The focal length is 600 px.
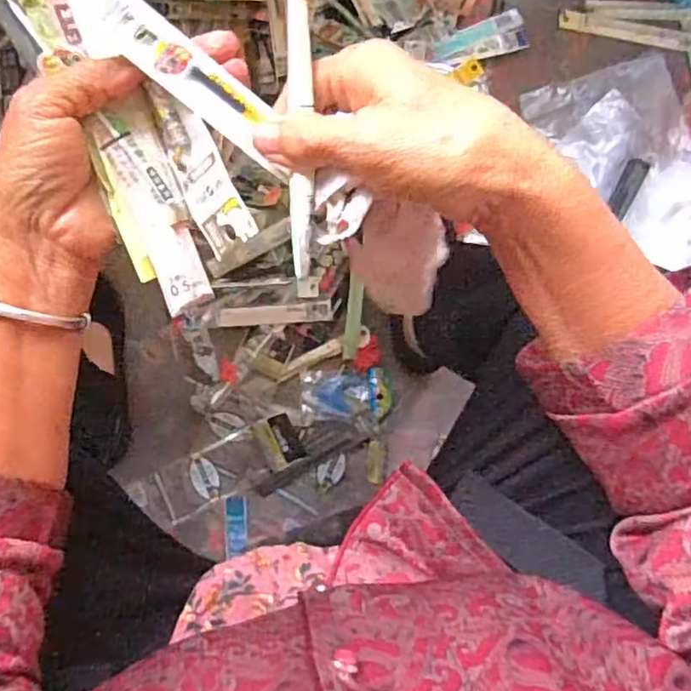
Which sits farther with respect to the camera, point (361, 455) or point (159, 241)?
point (361, 455)

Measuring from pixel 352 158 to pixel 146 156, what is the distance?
0.340 feet

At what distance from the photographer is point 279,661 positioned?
271 millimetres

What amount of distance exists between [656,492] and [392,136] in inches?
7.59

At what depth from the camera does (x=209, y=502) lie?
72.8 cm

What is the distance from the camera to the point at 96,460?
66.7 cm

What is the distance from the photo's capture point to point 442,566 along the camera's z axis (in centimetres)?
40.1

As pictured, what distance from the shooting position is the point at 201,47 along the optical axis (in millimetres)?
247

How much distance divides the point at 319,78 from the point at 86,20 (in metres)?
0.109

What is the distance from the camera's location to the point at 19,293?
25.3 cm

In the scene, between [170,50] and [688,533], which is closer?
[170,50]

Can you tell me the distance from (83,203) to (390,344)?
0.523 metres

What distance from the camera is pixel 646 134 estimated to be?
30.59 inches

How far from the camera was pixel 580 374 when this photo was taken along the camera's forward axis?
0.272 meters

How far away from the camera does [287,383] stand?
75.1cm

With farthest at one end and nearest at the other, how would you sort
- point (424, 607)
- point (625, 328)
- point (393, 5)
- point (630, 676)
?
point (393, 5), point (424, 607), point (625, 328), point (630, 676)

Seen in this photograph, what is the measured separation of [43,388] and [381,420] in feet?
1.756

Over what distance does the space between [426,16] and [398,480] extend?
2.008 ft

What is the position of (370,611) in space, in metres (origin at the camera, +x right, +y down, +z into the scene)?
(0.009, 0.119, 0.302)

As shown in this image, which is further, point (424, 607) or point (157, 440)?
point (157, 440)

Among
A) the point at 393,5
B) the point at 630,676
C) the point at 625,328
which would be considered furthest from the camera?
the point at 393,5

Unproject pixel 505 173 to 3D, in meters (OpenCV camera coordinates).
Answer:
(0.059, -0.066, 0.223)

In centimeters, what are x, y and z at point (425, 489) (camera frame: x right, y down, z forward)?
(4.8, 8.6, 40.3)
